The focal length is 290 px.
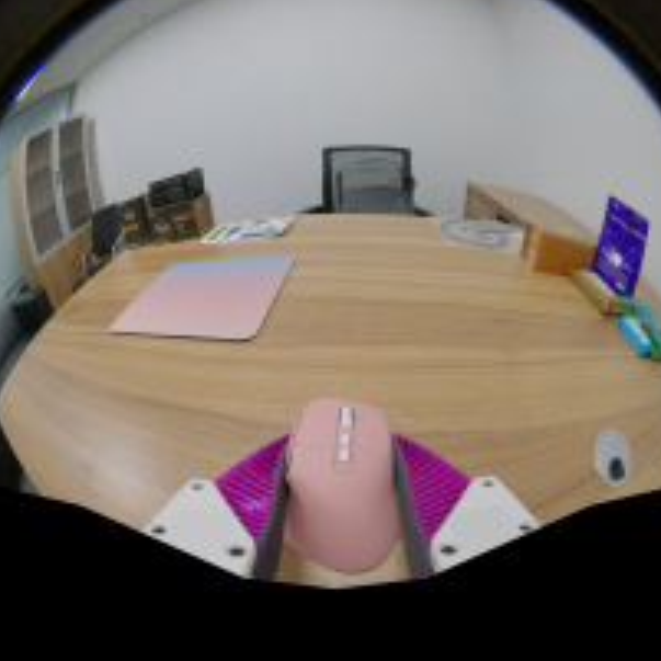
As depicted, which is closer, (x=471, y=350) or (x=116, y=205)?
(x=471, y=350)

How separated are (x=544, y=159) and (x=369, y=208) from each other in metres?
1.36

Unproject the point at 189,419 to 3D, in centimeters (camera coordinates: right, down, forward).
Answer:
(-12.4, 7.8, 22.2)

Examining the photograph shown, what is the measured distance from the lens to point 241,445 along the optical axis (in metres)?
0.20

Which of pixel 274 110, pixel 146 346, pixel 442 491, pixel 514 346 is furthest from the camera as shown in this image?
pixel 274 110

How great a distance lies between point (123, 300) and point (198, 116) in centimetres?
174.7

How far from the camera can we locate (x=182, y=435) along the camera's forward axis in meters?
0.21

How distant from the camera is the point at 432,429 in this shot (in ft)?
0.67

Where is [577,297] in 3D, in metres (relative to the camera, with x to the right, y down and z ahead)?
(0.401, -0.053, 0.333)

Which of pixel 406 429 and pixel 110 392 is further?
pixel 110 392

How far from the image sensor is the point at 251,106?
1.32 metres

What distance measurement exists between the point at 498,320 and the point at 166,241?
28.67 inches

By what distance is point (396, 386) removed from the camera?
0.791 ft

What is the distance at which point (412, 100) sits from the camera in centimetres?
119.5

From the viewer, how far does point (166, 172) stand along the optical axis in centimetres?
161.4

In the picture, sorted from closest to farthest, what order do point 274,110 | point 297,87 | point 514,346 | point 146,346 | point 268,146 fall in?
point 514,346
point 146,346
point 297,87
point 274,110
point 268,146

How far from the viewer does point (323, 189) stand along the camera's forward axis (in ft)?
4.09

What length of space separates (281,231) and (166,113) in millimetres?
1879

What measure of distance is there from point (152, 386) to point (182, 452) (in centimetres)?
9.5

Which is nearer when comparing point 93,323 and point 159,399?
point 159,399

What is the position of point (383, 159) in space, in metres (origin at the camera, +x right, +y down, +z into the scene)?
(0.231, -0.762, 1.105)

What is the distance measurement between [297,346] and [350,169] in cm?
110.4

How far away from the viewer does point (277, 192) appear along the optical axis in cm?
167.5
